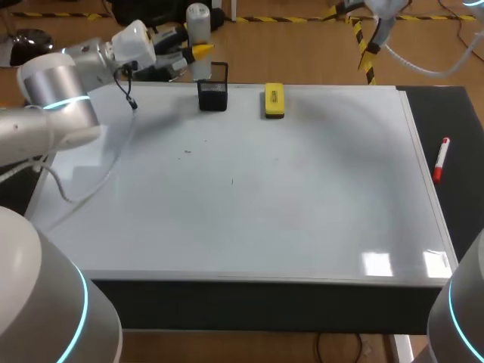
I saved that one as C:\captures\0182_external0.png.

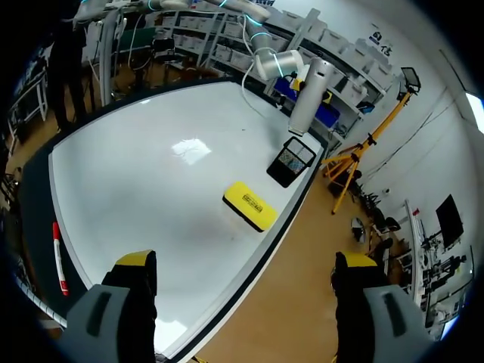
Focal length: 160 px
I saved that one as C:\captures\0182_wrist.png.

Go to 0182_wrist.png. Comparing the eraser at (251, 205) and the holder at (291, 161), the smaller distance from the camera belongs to the eraser.
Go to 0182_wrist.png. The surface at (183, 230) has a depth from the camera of 25.8 cm.
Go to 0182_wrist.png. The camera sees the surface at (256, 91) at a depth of 75.3 cm.
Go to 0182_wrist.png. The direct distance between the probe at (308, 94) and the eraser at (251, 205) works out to 25.8 cm.
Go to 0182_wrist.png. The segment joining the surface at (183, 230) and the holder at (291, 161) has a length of 27.6 cm.
